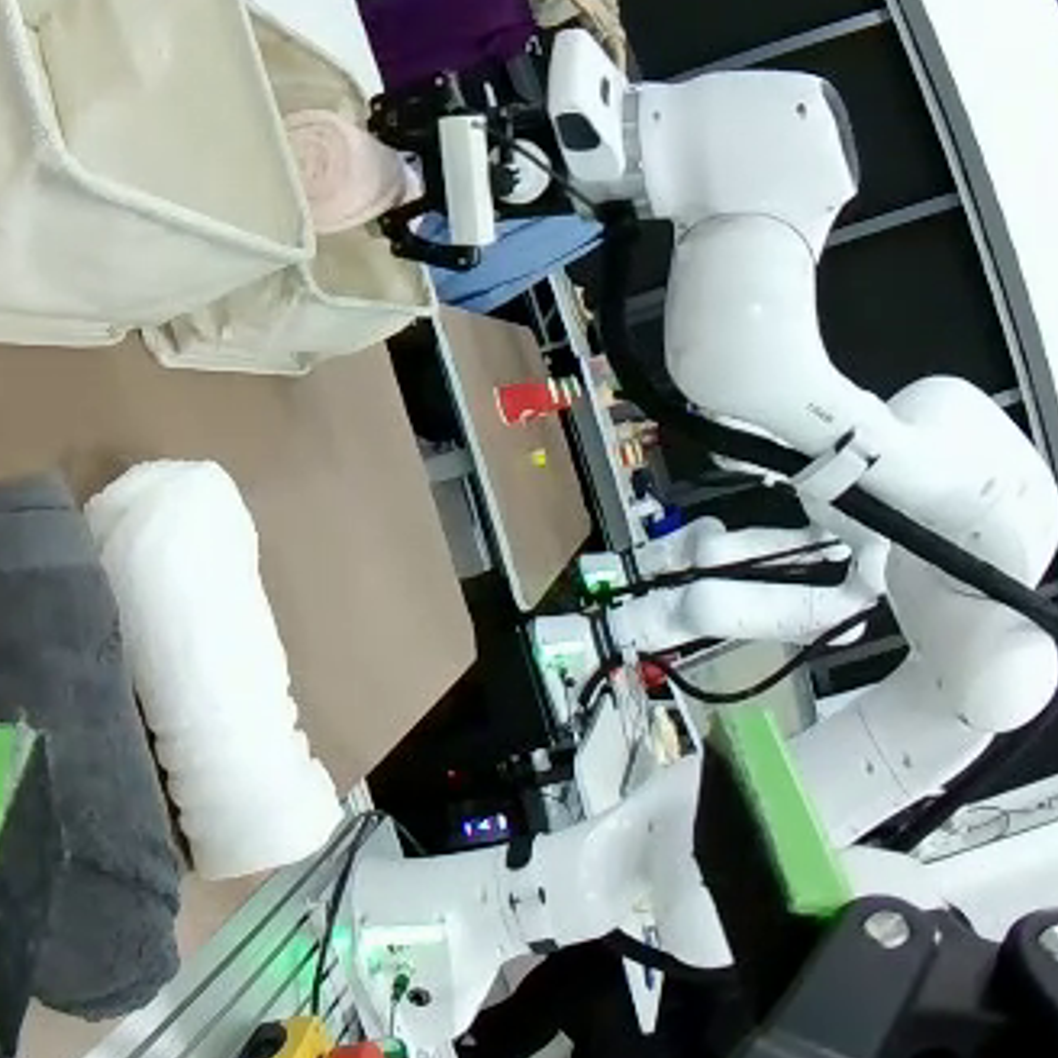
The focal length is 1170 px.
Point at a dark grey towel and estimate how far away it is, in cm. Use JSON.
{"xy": [17, 627], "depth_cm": 40.6}
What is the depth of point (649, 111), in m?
0.680
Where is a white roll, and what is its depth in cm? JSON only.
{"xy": [253, 791], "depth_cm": 54.3}
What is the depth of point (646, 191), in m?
0.697
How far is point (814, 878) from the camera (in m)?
0.109
